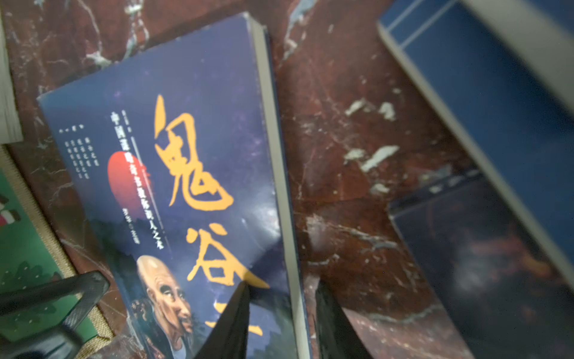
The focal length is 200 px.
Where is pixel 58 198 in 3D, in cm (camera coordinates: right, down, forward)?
(-19.7, 1.8, 17.8)

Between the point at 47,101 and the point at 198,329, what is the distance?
0.146 metres

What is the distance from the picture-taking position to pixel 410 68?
5.1 centimetres

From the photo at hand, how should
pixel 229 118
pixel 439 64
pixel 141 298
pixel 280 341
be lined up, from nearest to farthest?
pixel 439 64 < pixel 229 118 < pixel 280 341 < pixel 141 298

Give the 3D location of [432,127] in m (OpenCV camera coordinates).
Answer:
(0.046, -0.014, 0.061)

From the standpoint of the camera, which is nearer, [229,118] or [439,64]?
[439,64]

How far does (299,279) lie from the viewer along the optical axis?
93 mm

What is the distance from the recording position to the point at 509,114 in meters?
0.040

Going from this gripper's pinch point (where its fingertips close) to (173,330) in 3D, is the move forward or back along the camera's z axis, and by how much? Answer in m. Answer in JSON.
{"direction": "forward", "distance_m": 0.037}

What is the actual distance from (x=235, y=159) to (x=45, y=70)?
15.6 cm

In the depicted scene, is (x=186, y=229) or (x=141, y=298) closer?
(x=186, y=229)

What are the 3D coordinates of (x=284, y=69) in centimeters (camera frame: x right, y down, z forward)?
(0.1, -3.6, 7.3)

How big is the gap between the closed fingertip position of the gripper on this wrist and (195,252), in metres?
0.046

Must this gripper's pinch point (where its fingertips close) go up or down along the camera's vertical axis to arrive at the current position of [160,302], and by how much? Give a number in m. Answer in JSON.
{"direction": "down", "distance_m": 0.024}

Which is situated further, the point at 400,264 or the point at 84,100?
the point at 84,100

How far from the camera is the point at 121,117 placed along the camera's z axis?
92 mm

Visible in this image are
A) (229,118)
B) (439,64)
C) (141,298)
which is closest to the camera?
(439,64)

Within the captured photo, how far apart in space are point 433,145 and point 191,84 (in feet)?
0.274

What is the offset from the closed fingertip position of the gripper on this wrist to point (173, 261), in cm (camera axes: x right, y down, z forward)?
(-5.9, -0.8, 1.3)

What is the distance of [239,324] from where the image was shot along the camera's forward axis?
73 millimetres

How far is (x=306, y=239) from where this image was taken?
91 millimetres

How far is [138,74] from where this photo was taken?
0.081 m

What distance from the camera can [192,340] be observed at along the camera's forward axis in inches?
4.90

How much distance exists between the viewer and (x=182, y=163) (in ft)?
0.282

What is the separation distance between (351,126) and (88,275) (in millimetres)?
191

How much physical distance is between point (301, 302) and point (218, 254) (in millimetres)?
44

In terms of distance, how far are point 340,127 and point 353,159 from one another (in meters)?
0.012
